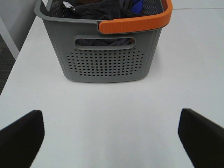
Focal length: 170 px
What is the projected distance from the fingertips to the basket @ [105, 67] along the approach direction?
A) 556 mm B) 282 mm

B

